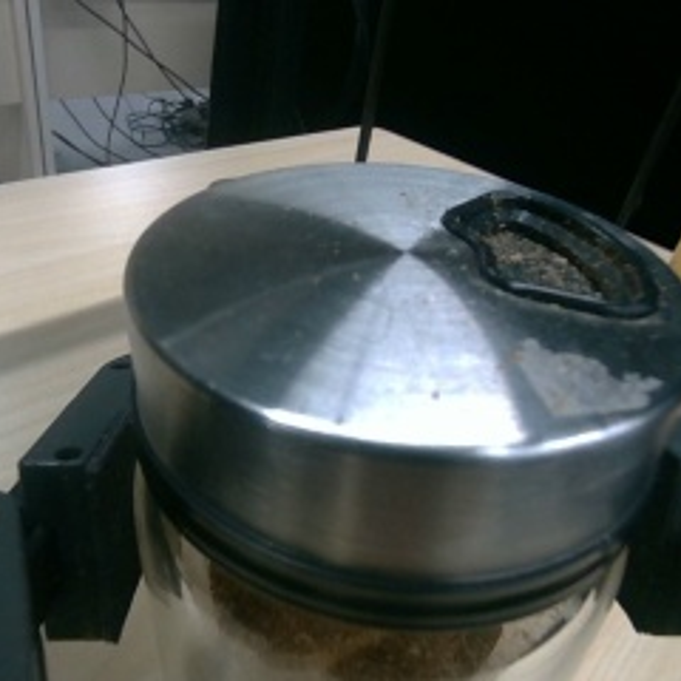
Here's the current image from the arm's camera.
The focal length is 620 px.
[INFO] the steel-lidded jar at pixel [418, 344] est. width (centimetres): 5
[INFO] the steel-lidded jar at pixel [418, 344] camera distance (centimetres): 6
